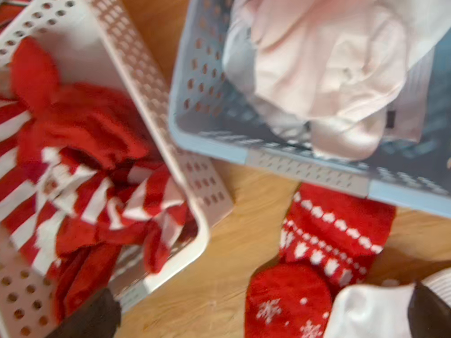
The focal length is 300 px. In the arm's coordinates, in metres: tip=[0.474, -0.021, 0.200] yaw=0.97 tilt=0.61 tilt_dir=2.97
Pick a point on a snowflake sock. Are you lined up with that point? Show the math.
Snowflake sock: at (334, 225)
Spot straight below the gripper: (321, 213)
Error right in the image ~ 0.011 m
Error up in the image ~ -0.009 m
Image right, in the arm's axes = (cos(yaw), sin(yaw)) = (cos(0.97), sin(0.97)) = (0.565, 0.825)
Image up, in the arm's axes = (-sin(yaw), cos(yaw)) = (-0.825, 0.565)
Move = error right * image right + error up * image up = 0.011 * (0.565, 0.825) + (-0.009) * (-0.825, 0.565) = (0.014, 0.004) m
New position = tip + move = (0.474, -0.021) + (0.014, 0.004) = (0.488, -0.017) m
Distance to move = sqrt(0.014**2 + 0.004**2) = 0.015 m
Lined up (within 0.02 m)? 0.015 < 0.02, so yes
